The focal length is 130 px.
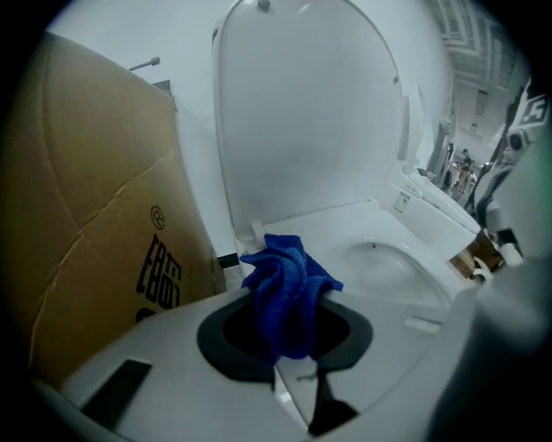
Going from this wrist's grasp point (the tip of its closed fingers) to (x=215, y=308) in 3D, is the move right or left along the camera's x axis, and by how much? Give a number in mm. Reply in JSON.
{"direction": "left", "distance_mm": 45}

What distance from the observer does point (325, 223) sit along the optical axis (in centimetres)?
21.0

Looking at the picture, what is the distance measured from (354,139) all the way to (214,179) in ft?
1.183

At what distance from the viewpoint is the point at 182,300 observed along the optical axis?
0.464ft

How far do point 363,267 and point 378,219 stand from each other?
0.128 metres

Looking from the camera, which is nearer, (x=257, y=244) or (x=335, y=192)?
(x=257, y=244)

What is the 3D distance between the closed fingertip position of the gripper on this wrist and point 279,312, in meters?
0.038

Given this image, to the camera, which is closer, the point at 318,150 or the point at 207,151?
the point at 318,150

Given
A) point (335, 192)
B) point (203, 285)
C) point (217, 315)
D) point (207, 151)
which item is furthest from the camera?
point (207, 151)

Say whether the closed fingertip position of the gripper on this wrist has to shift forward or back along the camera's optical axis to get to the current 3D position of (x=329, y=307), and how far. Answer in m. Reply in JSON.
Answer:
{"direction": "back", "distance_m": 0.043}

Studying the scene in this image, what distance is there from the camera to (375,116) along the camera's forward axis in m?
0.158

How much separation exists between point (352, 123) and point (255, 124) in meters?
0.148

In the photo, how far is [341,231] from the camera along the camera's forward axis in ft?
0.671

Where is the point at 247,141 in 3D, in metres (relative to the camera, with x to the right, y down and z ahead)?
(-0.031, -0.081, 0.120)

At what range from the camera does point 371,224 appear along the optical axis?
22.7cm

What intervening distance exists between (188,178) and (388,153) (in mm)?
511

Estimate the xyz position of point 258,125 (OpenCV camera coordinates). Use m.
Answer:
(-0.020, -0.097, 0.116)

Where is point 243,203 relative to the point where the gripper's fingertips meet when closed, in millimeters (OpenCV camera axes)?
(-50, -74, 48)

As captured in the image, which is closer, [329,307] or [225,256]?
[329,307]

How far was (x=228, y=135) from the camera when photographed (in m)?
0.110

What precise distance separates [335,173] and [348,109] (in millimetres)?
100

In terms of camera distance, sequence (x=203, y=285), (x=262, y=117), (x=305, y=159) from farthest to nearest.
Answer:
(x=203, y=285), (x=305, y=159), (x=262, y=117)

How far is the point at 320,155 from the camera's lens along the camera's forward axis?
0.165 metres

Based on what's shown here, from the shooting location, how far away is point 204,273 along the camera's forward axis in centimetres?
29.0

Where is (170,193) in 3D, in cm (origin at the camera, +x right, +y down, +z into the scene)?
(-19.2, -4.7, 19.2)

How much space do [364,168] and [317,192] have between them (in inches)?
4.58

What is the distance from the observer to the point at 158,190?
0.492 ft
